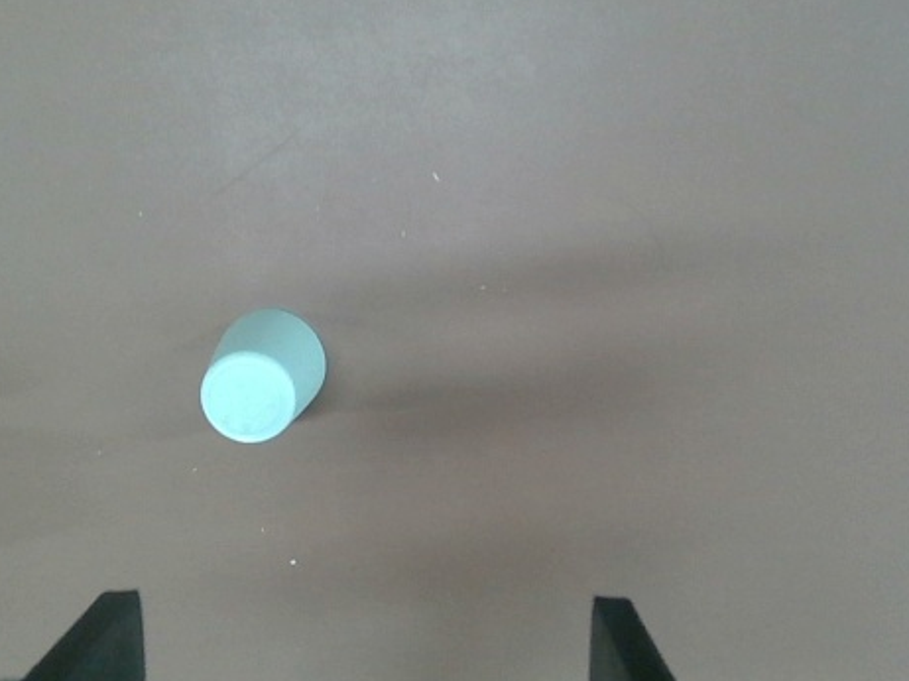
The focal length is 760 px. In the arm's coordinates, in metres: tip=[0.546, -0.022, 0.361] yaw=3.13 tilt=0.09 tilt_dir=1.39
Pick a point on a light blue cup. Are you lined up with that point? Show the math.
Light blue cup: at (264, 378)
Spot straight below the gripper: (410, 315)
Offset right in the picture ~ -0.084 m
Offset up in the picture ~ -0.022 m
Picture right, in the arm's axes = (cos(yaw), sin(yaw)) = (cos(3.13), sin(3.13)) = (-1.000, 0.012)
Picture up, in the arm's axes = (-sin(yaw), cos(yaw)) = (-0.012, -1.000)
Move = offset right * picture right + offset up * picture up = -0.084 * (-1.000, 0.012) + (-0.022) * (-0.012, -1.000) = (0.084, 0.021) m
Target = tip + move = (0.546, -0.022) + (0.084, 0.021) = (0.630, -0.001) m
Length of the move = sqrt(0.084**2 + 0.021**2) = 0.087 m
Lined up (within 0.02 m)? 0.087 >= 0.02, so no
